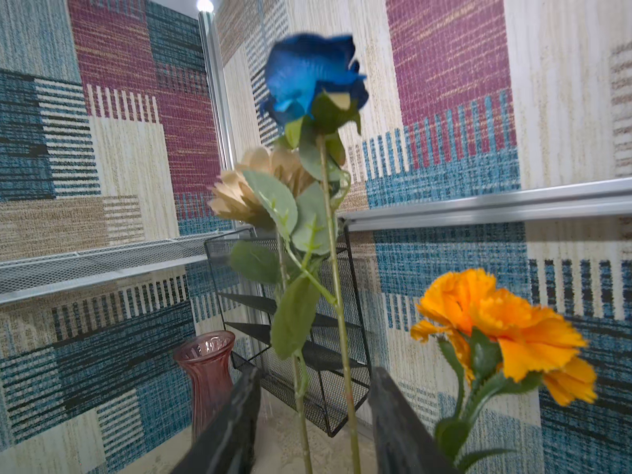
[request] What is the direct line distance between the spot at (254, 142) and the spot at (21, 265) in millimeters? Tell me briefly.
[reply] Just about 485mm.
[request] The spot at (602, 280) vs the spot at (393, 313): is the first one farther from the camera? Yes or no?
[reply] No.
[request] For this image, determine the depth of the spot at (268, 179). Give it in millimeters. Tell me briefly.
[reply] Maybe 160mm.
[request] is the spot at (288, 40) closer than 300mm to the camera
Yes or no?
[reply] Yes.
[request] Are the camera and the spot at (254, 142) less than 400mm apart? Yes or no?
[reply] No.
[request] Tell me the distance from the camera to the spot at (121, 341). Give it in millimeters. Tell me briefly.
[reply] 577mm, roughly.
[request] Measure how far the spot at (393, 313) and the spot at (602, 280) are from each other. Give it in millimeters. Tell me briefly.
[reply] Around 268mm.
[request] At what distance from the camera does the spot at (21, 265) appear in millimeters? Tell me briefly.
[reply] I'd estimate 451mm.
